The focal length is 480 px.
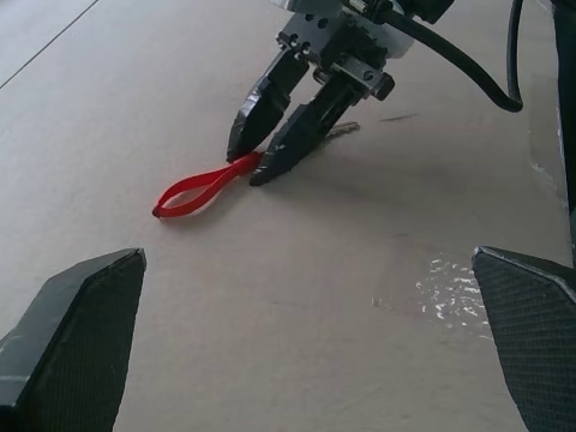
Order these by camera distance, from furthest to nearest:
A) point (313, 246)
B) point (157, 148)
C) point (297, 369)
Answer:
point (157, 148), point (313, 246), point (297, 369)

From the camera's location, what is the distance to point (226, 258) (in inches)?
9.69

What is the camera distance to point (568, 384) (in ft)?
0.231

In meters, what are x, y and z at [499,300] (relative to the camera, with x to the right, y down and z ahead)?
(0.041, 0.016, 0.092)

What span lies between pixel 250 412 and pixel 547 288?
0.150 metres

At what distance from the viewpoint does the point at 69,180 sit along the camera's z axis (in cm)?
27.8

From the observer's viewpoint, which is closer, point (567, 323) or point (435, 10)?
point (567, 323)

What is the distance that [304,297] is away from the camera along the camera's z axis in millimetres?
234

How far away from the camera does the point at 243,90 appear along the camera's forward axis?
33.9cm

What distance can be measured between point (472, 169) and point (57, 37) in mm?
329

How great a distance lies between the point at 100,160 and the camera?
290 millimetres

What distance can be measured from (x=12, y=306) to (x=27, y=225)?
0.052 metres

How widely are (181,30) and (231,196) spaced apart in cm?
18.8

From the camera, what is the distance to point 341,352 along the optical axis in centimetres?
21.5

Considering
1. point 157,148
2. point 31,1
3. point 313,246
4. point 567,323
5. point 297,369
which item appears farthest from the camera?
point 31,1

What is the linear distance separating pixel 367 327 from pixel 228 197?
108 mm

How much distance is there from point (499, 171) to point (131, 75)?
0.261 meters

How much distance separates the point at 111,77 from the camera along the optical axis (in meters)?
0.347

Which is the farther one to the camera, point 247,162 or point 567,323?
point 247,162

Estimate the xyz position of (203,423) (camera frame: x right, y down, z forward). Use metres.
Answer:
(-0.035, 0.086, 0.191)

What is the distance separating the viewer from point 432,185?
11.21 inches

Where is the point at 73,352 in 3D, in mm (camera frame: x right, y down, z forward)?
(-30, 19, 65)

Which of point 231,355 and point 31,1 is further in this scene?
point 31,1
